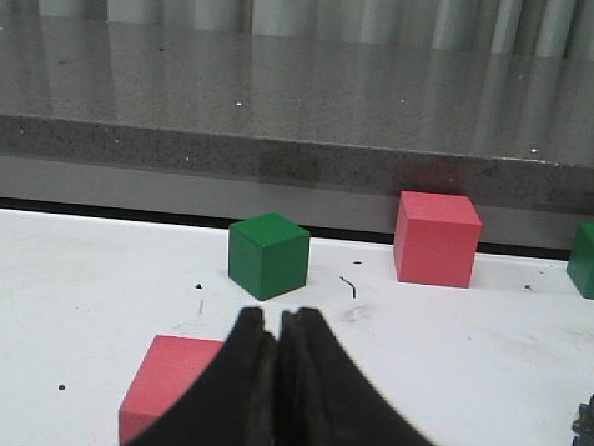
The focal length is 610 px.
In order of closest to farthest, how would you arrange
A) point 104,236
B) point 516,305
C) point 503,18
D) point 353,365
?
point 353,365, point 516,305, point 104,236, point 503,18

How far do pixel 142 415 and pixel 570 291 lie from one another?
1.291 feet

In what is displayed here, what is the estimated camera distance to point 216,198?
591mm

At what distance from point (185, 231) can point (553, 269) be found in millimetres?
343

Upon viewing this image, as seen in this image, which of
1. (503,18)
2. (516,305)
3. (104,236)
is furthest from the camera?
(503,18)

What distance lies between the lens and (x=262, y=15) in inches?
44.47

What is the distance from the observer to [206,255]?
54.4 cm

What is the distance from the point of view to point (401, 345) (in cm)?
44.3

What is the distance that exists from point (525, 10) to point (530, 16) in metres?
0.015

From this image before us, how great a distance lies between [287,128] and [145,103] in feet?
0.521

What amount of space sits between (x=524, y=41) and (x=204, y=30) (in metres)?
0.591

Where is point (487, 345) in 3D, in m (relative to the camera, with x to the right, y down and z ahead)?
(0.138, 0.089, 0.451)

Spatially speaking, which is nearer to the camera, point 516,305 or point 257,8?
point 516,305

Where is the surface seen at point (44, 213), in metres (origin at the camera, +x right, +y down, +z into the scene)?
(-0.249, -0.010, 0.602)

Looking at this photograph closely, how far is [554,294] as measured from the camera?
0.524m

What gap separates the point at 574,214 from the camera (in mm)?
563

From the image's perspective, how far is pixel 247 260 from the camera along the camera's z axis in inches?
18.92

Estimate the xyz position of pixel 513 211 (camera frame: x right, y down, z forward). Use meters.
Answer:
(0.199, -0.010, 0.568)

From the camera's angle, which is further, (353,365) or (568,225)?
(568,225)

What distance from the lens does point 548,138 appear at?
0.613 metres

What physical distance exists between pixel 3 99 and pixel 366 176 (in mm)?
371

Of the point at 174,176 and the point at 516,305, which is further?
the point at 174,176

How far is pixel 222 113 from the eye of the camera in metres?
0.620
